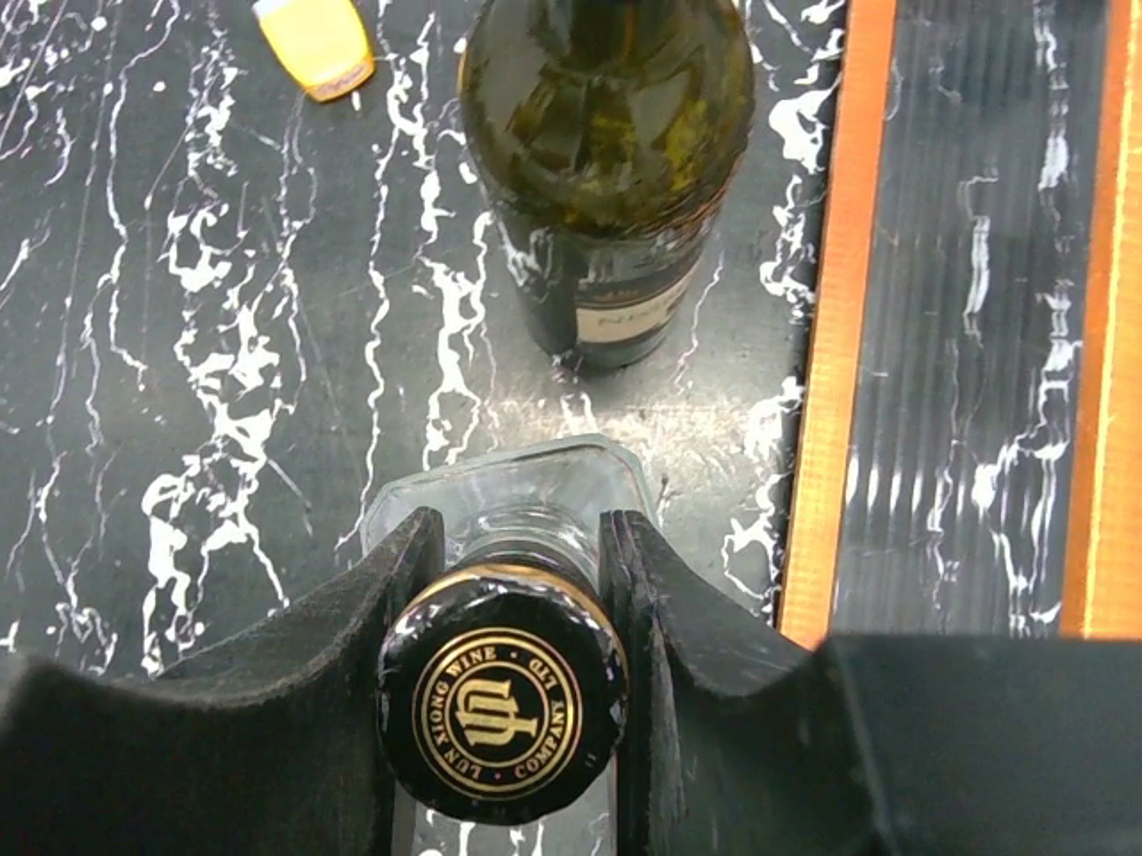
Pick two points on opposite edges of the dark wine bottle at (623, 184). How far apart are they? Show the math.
True size ≈ 6.0 cm
Edges: (484, 184), (727, 184)
Size in pixels = 727 - 484 = 243 px
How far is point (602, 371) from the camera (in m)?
0.37
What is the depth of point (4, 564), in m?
0.37
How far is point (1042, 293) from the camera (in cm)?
36.5
